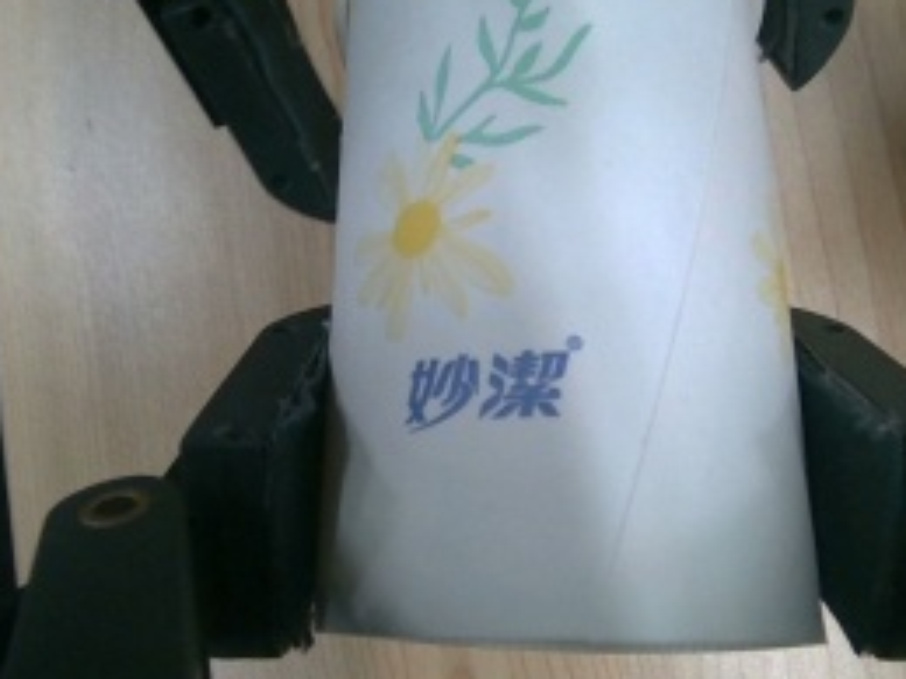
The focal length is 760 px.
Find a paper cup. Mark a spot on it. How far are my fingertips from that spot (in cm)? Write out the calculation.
Where the fingertips would meet: pixel (541, 358), depth ≈ 11.2 cm
Paper cup: pixel (568, 495), depth ≈ 6.7 cm
Forward = object depth - fingertip depth = 6.7 - 11.2 = -4.5 cm
Right of the fingertips ≈ -0.1 cm
Down from the fingertips ≈ 0.9 cm
Distance = √(forward² + right² + down²) = √((-4.5)² + (-0.1)² + 0.9²) = 4.6 cm
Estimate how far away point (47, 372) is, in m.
0.183
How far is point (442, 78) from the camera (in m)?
0.076
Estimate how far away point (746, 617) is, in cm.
6.8
